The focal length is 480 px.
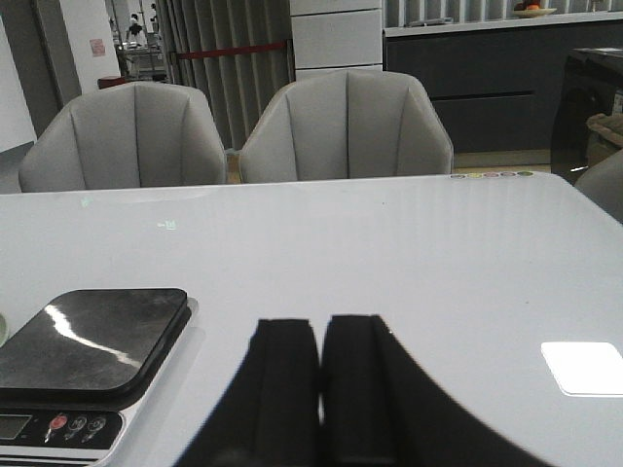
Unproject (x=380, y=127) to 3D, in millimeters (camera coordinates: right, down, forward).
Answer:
(167, -220, 1119)

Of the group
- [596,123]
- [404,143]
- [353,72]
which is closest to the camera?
[404,143]

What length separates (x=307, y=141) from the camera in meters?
1.15

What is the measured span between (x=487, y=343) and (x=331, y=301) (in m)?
0.16

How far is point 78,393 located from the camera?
351 mm

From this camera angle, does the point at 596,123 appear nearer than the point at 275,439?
No

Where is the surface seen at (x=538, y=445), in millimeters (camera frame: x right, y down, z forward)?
(153, 148, 320)

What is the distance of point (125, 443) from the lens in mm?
345

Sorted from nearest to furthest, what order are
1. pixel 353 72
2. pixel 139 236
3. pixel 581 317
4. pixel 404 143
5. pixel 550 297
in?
pixel 581 317
pixel 550 297
pixel 139 236
pixel 404 143
pixel 353 72

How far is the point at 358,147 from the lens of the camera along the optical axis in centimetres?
115.0

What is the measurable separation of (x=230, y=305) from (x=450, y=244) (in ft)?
0.94

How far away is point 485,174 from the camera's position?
853mm

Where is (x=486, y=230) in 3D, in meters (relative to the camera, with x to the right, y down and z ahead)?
(0.236, 0.010, 0.638)

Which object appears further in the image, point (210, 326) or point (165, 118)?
point (165, 118)

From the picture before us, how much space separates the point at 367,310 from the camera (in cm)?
48.2

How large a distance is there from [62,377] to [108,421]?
0.06 m

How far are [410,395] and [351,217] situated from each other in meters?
0.63

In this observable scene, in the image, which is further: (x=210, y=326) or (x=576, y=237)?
(x=576, y=237)

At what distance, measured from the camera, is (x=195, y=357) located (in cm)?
43.1

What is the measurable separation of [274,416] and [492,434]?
0.122ft

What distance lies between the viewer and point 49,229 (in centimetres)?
77.0

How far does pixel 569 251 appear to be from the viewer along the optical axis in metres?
0.57

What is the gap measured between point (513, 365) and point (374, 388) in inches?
13.45
